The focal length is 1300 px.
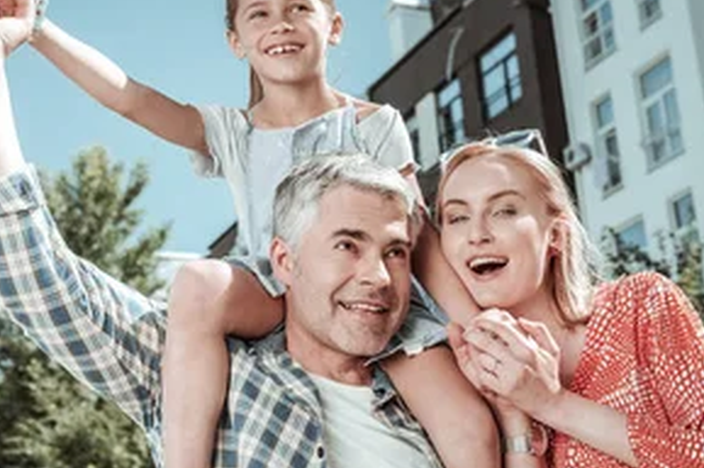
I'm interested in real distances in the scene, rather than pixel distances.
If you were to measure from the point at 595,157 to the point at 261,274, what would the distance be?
1005 inches

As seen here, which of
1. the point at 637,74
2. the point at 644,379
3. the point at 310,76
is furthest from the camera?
the point at 637,74

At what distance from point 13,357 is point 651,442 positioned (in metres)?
26.6

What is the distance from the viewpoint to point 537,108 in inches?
1130

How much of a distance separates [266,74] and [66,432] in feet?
58.1

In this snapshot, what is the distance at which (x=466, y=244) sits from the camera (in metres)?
2.58

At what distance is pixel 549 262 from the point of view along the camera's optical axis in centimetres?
267

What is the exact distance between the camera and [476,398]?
2517 mm

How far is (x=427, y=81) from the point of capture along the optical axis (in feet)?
106

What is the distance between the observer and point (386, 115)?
122 inches

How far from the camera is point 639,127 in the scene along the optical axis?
26.4 m

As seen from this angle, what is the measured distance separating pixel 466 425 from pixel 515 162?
53 centimetres

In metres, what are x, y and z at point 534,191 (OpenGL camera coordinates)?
(0.36, 0.08, -2.58)

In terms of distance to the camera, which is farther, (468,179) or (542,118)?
(542,118)

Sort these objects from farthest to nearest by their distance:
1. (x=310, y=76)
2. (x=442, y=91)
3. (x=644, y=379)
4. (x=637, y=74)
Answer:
(x=442, y=91) > (x=637, y=74) > (x=310, y=76) > (x=644, y=379)

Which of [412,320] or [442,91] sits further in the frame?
[442,91]

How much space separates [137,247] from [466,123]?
8.48m

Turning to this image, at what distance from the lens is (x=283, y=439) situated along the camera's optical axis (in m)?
2.43

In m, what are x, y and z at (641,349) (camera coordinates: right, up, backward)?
(0.54, -0.21, -2.40)

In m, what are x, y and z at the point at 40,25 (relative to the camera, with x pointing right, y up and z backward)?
(-0.69, 0.46, -2.90)

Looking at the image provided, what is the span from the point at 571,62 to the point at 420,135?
5275 mm

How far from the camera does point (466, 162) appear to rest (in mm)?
2631

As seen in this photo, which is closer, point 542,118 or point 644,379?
point 644,379
